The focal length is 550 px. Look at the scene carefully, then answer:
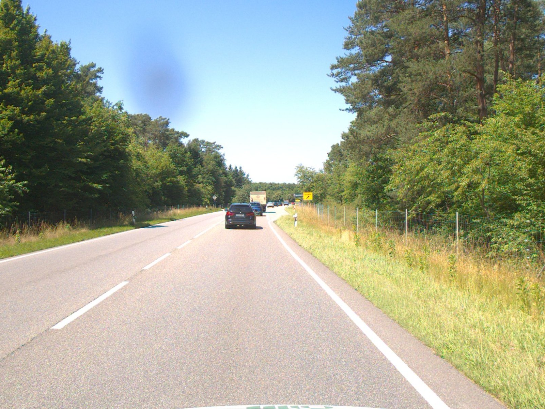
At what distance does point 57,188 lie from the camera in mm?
33295

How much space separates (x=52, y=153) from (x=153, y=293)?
2475 cm

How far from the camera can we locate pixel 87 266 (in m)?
13.1

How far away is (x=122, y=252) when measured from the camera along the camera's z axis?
16.7m

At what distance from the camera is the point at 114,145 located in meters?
42.9

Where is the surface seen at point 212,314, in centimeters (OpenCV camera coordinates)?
(-83, 146, 763)

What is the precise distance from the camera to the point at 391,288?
30.0 ft

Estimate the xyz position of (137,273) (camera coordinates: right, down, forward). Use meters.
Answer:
(-2.92, 1.42, 11.83)

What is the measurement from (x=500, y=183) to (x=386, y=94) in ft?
52.9

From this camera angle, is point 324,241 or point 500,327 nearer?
point 500,327

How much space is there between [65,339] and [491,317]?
526 centimetres

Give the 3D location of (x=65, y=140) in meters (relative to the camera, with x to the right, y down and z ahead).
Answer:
(-12.17, -3.56, 32.09)

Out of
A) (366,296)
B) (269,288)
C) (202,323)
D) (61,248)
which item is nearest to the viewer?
(202,323)

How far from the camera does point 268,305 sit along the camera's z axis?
8258mm

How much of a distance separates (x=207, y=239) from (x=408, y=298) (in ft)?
52.7

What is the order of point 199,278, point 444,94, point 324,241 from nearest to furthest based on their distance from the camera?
point 199,278
point 324,241
point 444,94

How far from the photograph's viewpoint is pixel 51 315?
24.4ft

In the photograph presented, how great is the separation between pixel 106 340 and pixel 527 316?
5.53 meters

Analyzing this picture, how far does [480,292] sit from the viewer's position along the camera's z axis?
947 centimetres

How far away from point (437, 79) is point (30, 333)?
24511 millimetres

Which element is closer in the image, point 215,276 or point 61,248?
point 215,276

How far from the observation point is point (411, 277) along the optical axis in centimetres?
1134

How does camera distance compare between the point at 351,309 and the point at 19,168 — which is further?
the point at 19,168
